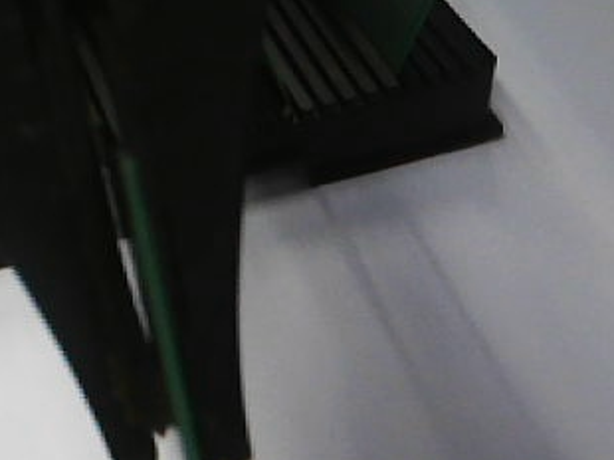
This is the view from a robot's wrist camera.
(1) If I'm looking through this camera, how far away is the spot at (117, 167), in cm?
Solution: 10.0 cm
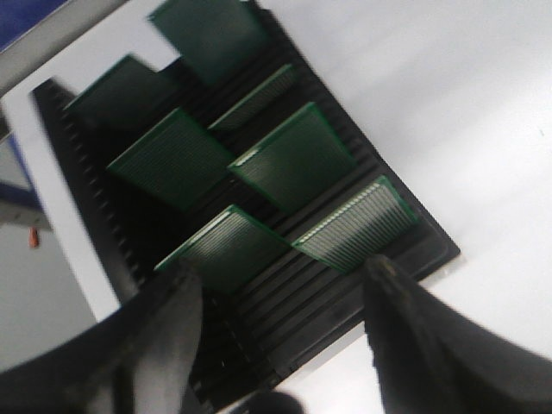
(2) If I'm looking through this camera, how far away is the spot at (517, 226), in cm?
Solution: 29.7 cm
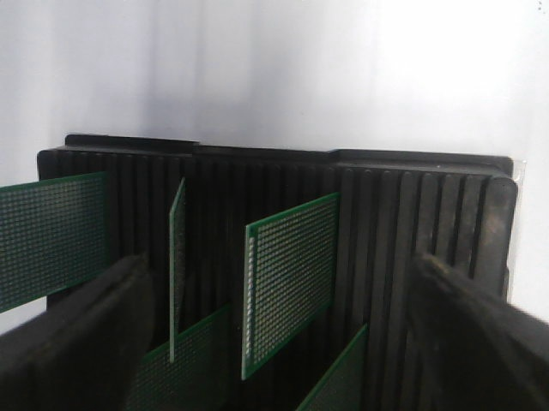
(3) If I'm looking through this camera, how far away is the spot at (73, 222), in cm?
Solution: 22.7 cm
